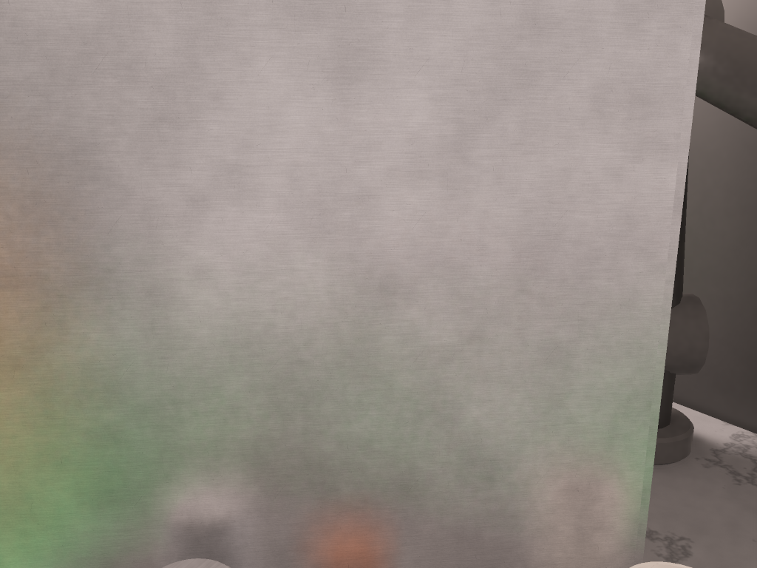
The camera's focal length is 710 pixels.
[request] Check whether the distance from the camera to the spot at pixel (35, 376) exceeds 700mm.
[reply] No
[request] Check whether the distance from the camera to the spot at pixel (552, 550) exceeds 400mm.
[reply] Yes
[request] Check whether the distance from the camera to the spot at pixel (155, 263) exceeds 210mm.
[reply] Yes
[request] Check whether the distance from the camera to the spot at pixel (508, 129) exceeds 200mm.
[reply] Yes
[request] Check whether the distance from the camera to the spot at pixel (711, 526) exceeds 1000mm.
[reply] No
